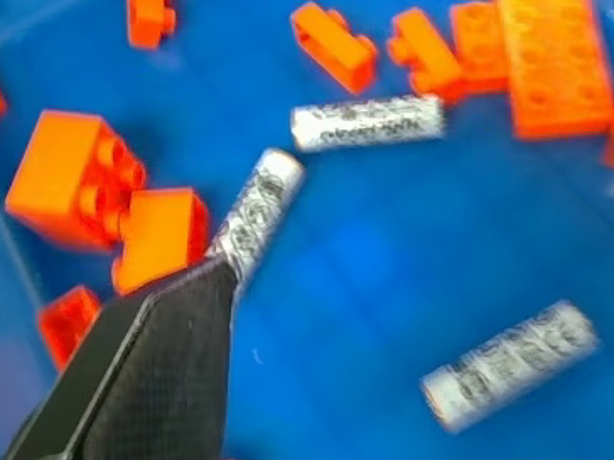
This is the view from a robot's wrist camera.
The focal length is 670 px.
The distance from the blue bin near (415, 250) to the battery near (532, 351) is 1.8 inches.
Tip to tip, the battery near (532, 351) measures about 2.0 inches.
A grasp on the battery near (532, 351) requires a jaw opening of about 0.6 inches.
